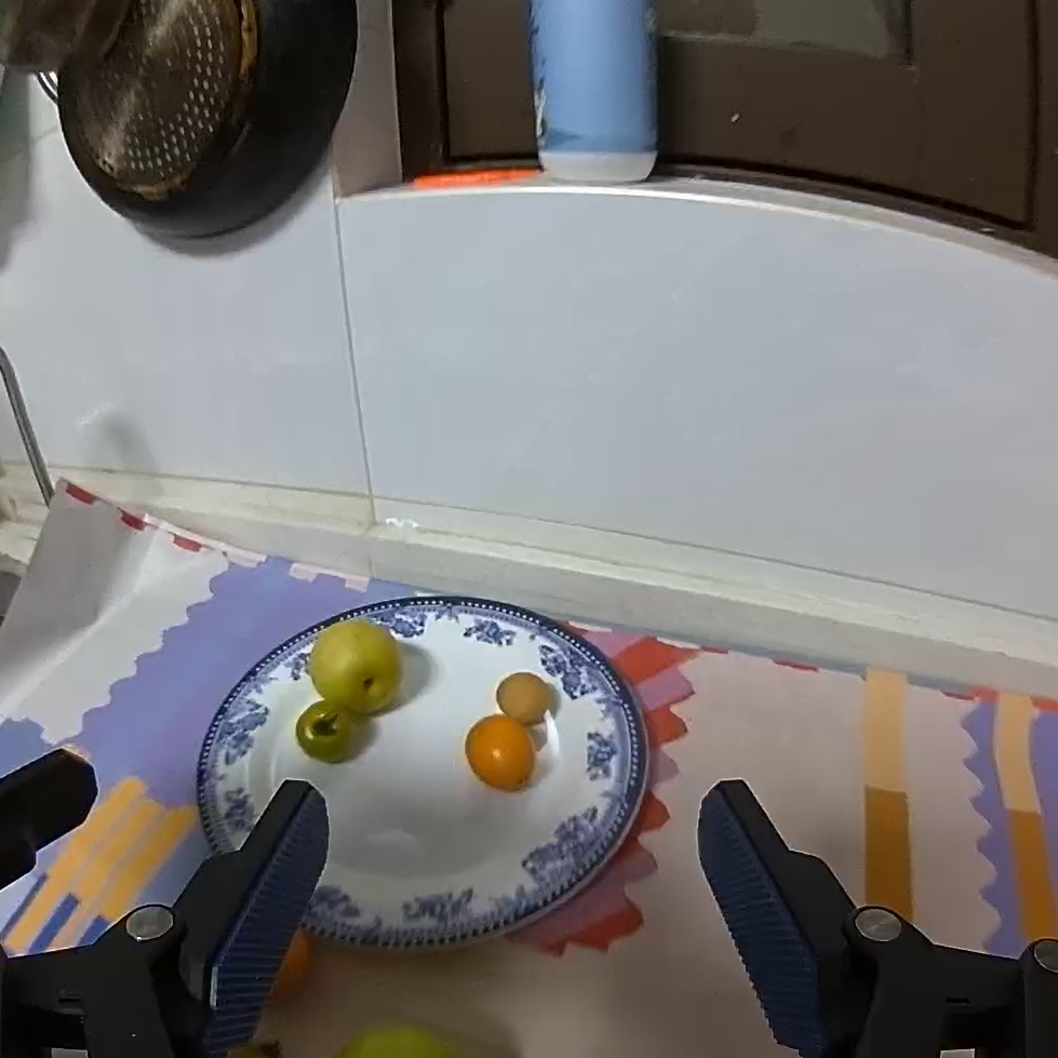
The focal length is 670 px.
Before the grasp: does the orange at (500,750) fit within a 8 cm grip aperture? (Y/N)
=> Y.
Length of the straight line joining the orange at (500,750) and the plate at (434,857)? Round it.
=> Estimated: 6 cm.
From the camera, how far is the orange at (500,750)? Round it.
=> It's 29 cm away.
